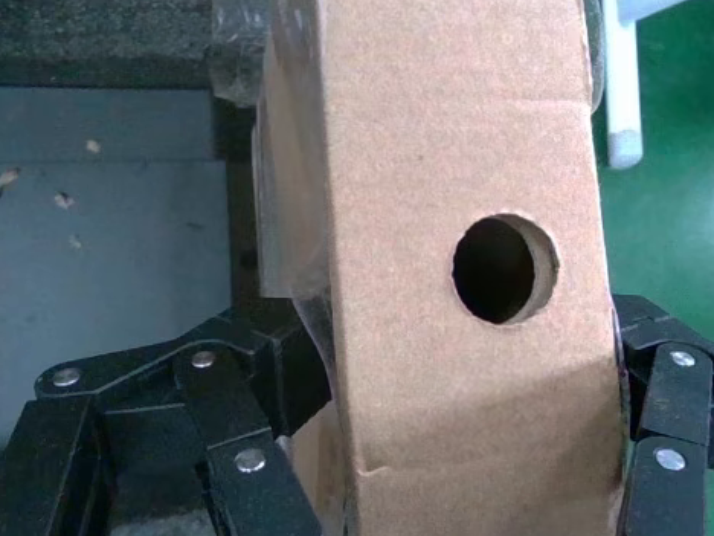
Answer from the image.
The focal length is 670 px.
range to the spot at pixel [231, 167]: 38.6 centimetres.
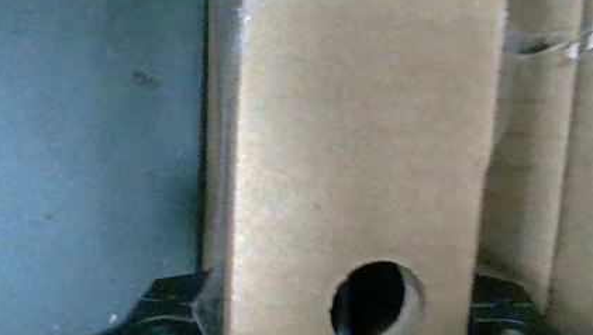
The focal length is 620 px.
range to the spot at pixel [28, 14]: 18.1 centimetres.
